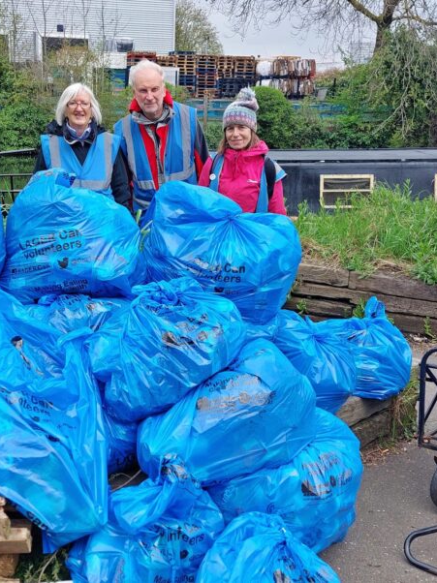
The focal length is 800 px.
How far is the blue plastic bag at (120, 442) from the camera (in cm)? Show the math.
Endpoints: (105, 412), (109, 473)
Real size ≈ 25.3 cm
Size in pixels = sqrt((109 - 105)^2 + (473 - 412)^2) = 61 px
Depth = focal length * real size / size in pixels = 800 * 25.3 / 61 = 331.8 cm
